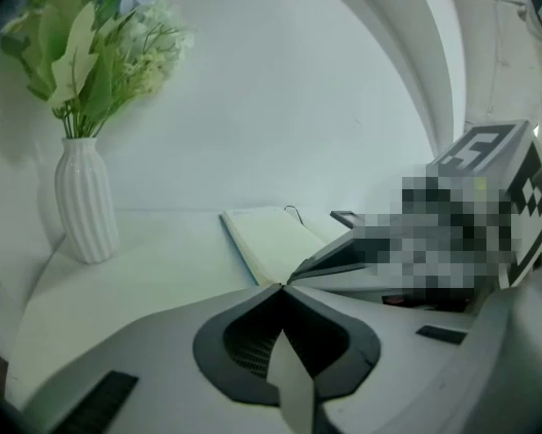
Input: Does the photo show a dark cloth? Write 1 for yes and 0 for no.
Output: 0
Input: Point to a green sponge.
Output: Not in frame
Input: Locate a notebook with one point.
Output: 273,237
